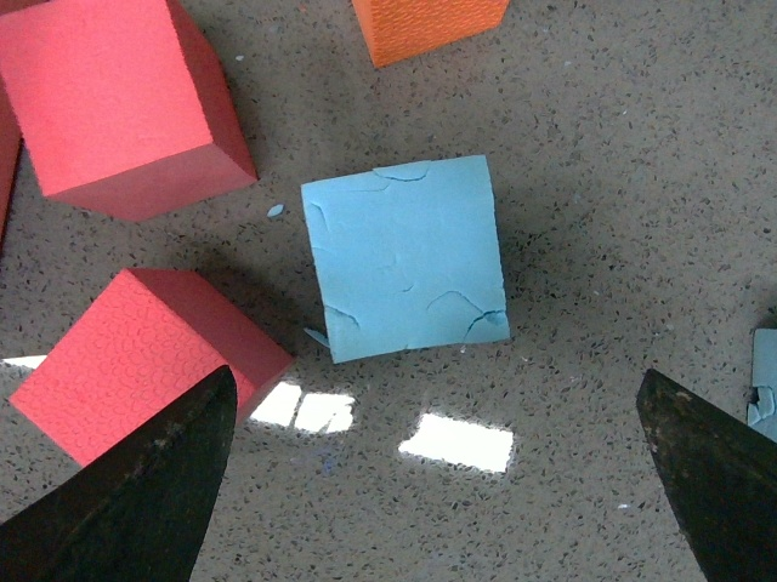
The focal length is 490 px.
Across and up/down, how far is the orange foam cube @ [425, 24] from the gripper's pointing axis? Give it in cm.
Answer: Shift 0.5 cm right and 6.5 cm up.
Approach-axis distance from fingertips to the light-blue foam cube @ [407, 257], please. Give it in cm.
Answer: Still 6.2 cm.
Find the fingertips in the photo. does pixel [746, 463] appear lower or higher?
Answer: In the photo, pixel [746, 463] appears lower than the fingertips.
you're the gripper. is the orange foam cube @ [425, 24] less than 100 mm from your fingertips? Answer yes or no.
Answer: No
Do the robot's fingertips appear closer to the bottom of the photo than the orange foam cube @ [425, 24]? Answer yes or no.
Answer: Yes.
